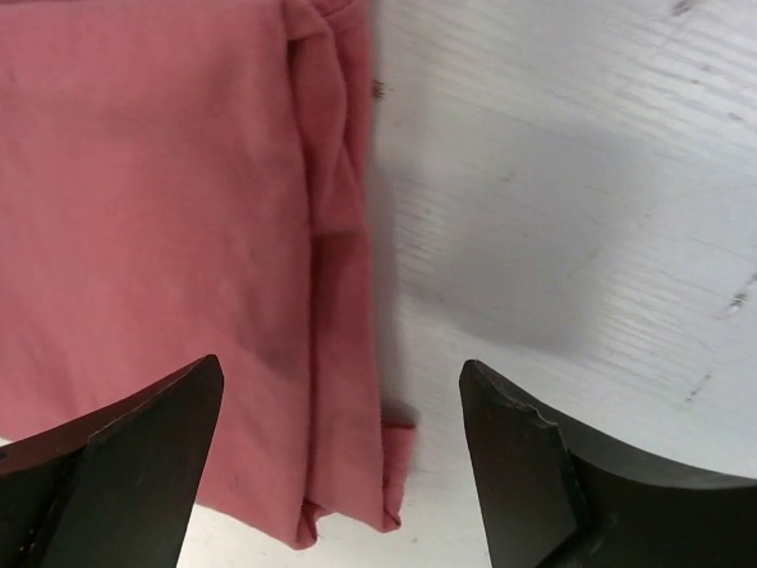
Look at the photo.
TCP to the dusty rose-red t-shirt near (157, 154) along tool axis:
5 centimetres
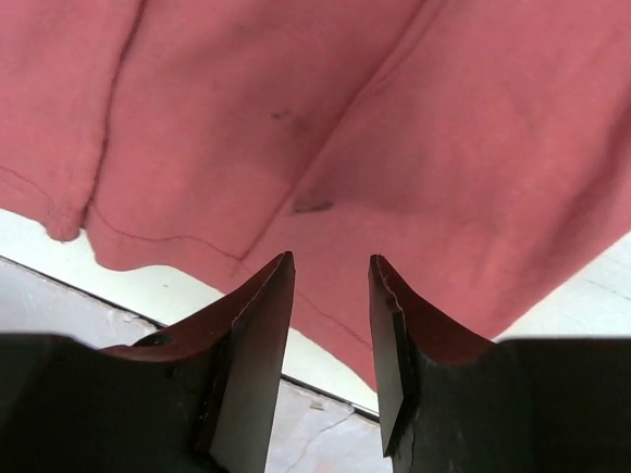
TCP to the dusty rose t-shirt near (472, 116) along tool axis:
4 centimetres
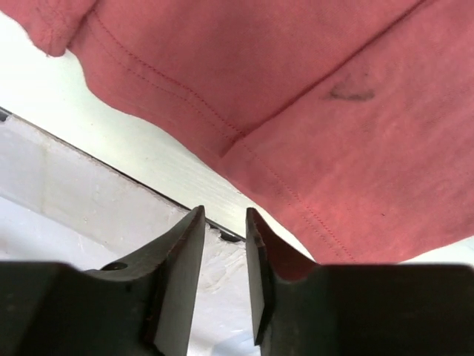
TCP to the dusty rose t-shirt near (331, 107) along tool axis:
2 centimetres
